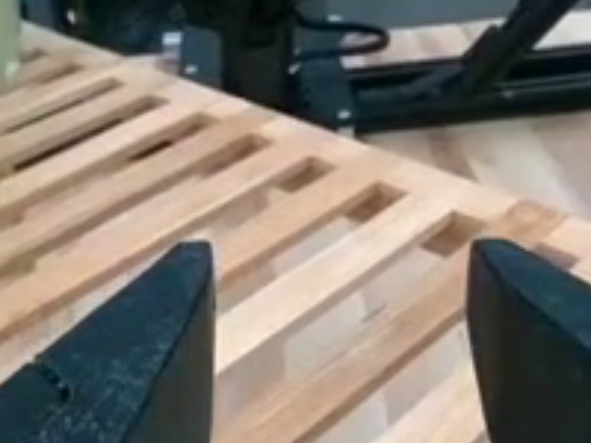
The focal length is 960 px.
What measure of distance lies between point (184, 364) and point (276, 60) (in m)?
0.562

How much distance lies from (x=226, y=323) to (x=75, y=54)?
196 mm

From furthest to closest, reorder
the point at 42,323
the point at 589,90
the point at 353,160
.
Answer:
the point at 589,90 → the point at 353,160 → the point at 42,323

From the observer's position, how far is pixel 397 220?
10.32 inches

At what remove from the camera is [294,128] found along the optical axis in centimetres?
31.9

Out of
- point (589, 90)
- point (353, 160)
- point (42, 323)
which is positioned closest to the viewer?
point (42, 323)

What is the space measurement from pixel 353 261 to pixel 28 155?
0.129m

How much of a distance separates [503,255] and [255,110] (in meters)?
0.236

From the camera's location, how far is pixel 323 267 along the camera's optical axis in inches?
9.74

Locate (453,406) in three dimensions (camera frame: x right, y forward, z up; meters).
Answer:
(0.032, 0.204, -0.038)

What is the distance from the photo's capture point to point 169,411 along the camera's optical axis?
7.8 centimetres

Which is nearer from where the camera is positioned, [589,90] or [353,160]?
[353,160]

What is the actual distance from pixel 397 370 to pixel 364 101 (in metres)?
0.469

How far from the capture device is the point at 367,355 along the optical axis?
217 millimetres

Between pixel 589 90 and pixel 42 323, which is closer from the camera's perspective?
pixel 42 323

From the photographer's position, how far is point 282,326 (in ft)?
0.743

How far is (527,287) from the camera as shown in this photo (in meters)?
0.093

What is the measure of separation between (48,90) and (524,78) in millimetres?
436

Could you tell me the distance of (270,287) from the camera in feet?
0.793

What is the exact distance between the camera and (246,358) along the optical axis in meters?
0.219

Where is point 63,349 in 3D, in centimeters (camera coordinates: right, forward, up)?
(-1.9, 7.7, -1.0)

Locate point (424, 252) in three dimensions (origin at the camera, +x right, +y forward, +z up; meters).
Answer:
(0.034, 0.261, -0.008)
